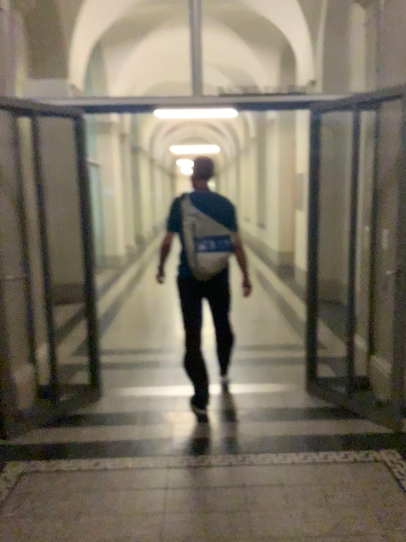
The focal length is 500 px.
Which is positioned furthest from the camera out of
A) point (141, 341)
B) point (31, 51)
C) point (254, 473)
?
point (141, 341)

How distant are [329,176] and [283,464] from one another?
6.61 ft

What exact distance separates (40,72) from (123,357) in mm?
2539

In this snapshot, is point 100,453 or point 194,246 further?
point 194,246

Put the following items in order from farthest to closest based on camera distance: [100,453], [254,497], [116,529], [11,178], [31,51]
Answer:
1. [31,51]
2. [11,178]
3. [100,453]
4. [254,497]
5. [116,529]

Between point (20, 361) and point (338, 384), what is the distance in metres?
2.29

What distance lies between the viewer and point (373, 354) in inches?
141

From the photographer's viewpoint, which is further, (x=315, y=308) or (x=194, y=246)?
(x=315, y=308)

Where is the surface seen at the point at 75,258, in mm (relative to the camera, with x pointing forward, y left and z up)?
(4294, 1099, 108)

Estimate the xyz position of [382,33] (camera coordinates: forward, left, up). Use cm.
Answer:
(355, -129, 170)

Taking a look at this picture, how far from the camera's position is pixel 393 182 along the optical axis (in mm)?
3340

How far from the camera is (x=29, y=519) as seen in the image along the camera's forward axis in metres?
2.38

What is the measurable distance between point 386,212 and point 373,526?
2.02 m

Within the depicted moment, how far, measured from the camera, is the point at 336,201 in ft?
12.1

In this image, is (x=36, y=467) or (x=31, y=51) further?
(x=31, y=51)

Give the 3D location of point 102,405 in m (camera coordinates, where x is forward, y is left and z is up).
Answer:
(3.62, 0.73, -0.97)

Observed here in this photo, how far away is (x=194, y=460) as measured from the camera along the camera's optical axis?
2847mm

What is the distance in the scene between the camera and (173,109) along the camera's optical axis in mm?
3608

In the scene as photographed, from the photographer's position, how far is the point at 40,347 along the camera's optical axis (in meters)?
3.87

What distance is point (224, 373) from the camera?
3.59 meters

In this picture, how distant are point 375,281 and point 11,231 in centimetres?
254

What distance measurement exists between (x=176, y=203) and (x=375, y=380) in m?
1.86

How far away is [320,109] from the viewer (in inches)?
136
